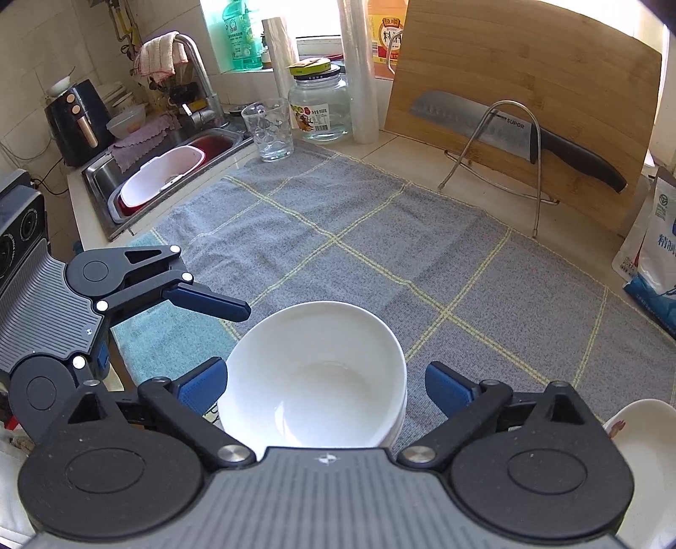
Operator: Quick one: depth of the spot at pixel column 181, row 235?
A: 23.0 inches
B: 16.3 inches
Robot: B
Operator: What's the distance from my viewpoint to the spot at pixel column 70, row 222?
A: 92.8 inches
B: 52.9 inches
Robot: B
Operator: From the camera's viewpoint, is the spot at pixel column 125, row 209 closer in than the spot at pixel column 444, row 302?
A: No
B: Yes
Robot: A
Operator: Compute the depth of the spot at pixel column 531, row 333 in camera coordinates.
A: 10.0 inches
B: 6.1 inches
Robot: A
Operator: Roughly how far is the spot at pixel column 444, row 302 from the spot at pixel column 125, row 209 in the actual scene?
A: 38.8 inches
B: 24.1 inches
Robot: B
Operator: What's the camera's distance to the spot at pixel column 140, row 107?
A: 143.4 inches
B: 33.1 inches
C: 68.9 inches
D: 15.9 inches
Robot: B
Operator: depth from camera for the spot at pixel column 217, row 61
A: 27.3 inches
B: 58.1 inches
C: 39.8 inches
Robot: A
